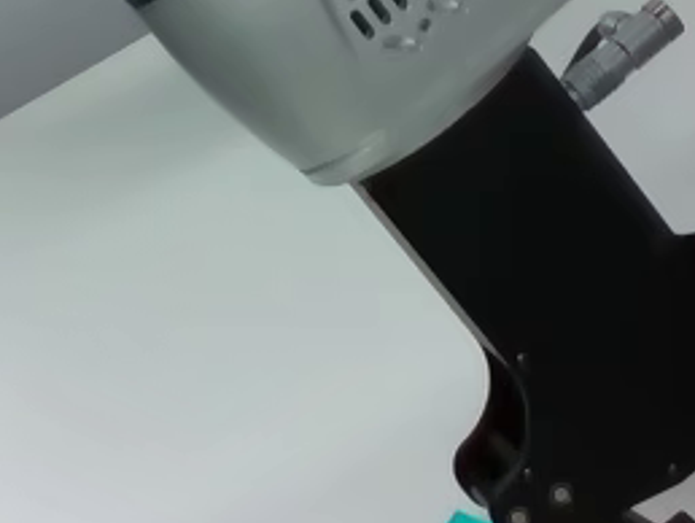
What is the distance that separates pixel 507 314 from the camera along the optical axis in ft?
1.001

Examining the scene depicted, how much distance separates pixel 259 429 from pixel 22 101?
326 millimetres

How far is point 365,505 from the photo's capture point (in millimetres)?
455

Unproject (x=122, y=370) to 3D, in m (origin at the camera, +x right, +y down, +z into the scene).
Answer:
(-0.075, 0.037, 0.546)

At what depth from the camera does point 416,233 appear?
0.962 ft

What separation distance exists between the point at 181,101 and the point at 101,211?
64 mm

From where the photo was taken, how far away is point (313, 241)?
21.74 inches

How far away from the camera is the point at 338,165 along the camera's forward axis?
263 millimetres

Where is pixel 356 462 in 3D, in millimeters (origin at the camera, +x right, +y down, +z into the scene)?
(2, 57, 468)

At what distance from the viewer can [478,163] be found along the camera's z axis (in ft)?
0.949

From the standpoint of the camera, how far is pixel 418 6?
0.821 ft

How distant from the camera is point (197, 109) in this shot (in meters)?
0.650

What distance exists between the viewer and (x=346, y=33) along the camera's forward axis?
249 millimetres

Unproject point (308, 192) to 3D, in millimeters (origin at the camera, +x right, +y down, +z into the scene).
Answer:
(-14, -24, 575)

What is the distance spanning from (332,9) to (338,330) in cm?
27.3

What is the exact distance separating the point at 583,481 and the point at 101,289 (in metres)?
0.294

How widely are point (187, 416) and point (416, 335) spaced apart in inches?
3.08

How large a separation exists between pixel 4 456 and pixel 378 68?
1.070 feet
